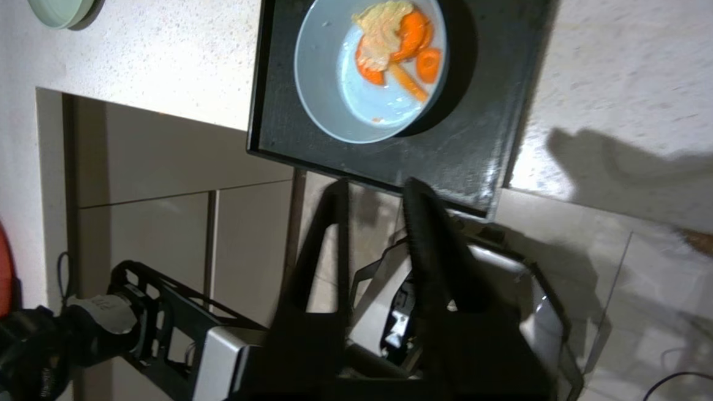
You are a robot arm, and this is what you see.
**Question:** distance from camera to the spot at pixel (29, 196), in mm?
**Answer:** 716 mm.

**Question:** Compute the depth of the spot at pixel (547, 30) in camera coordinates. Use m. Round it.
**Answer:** 0.28 m.

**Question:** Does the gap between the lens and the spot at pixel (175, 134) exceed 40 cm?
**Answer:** Yep.

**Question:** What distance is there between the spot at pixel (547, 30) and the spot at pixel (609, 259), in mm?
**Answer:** 922 mm.

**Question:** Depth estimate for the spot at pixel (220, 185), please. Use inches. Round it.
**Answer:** 43 in.

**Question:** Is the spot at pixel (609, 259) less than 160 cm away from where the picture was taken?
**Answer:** Yep.

